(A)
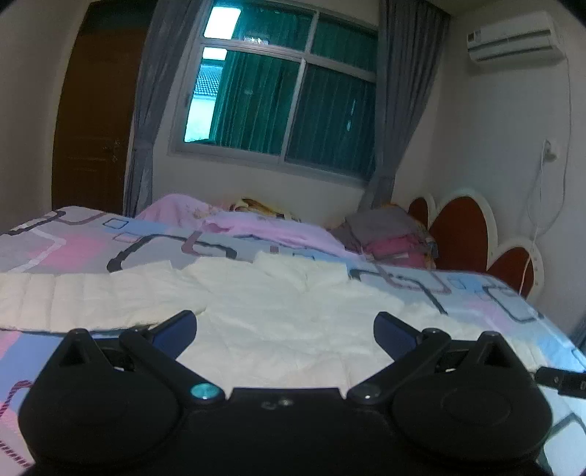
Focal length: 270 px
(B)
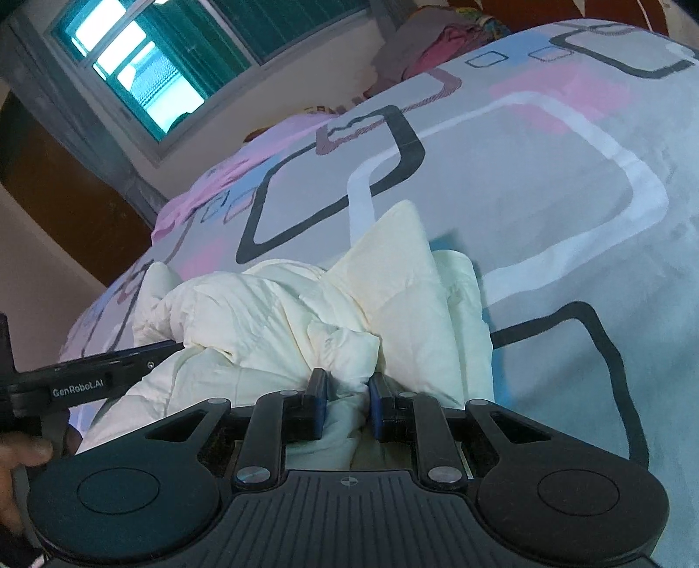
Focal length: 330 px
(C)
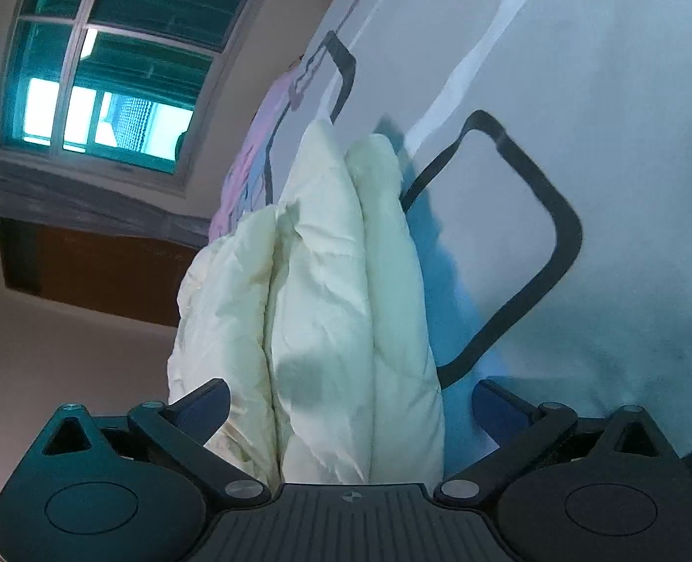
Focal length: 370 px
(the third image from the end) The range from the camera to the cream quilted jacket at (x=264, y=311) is 0.49m.
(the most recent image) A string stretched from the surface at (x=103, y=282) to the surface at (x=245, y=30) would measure 2.10m.
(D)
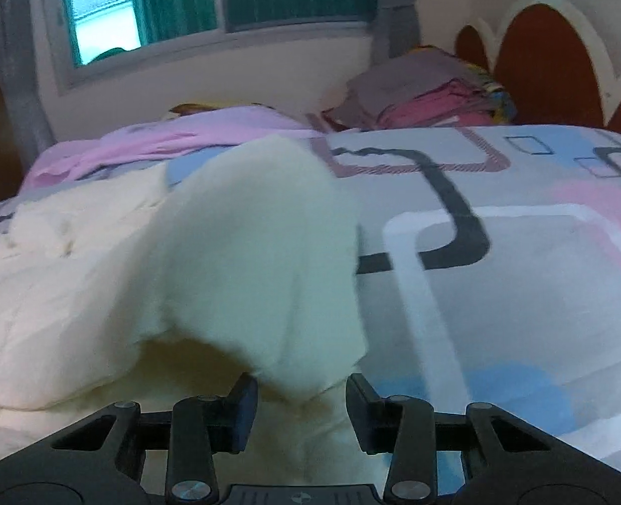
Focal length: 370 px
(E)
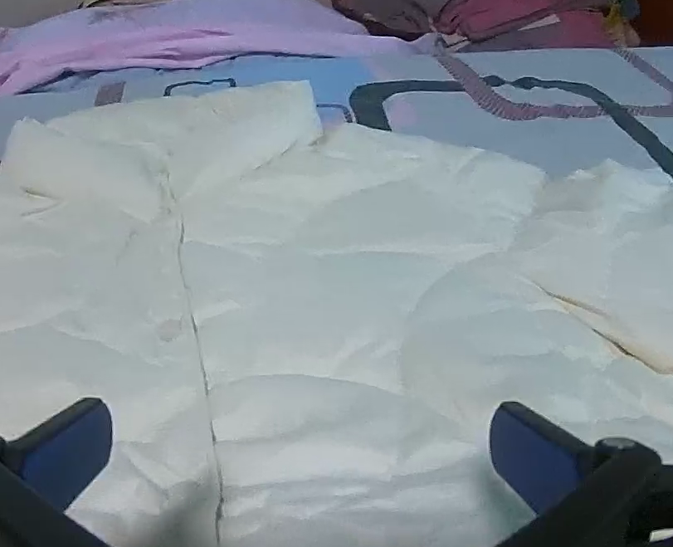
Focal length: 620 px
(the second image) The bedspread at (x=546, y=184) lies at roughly 0.20m from the camera.
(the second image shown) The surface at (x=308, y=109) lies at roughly 1.62m from the camera.
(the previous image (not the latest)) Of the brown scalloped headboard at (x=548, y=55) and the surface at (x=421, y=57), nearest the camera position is the brown scalloped headboard at (x=548, y=55).
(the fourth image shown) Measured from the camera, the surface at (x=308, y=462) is 0.13m away.
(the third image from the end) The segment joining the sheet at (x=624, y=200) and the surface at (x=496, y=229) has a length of 0.07m.
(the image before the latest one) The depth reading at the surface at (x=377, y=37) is 1.68m.
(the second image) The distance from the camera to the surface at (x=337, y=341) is 0.14m.
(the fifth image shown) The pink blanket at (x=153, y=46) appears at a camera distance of 0.71m.
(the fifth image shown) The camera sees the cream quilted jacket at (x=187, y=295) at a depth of 0.32m.
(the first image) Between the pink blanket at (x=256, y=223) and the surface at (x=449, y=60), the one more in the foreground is the pink blanket at (x=256, y=223).
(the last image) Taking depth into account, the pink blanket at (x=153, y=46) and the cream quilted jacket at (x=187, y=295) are 0.52m apart.
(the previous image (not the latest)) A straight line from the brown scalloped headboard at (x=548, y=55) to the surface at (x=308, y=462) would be 1.50m long.
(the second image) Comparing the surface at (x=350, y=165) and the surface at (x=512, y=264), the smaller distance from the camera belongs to the surface at (x=512, y=264).
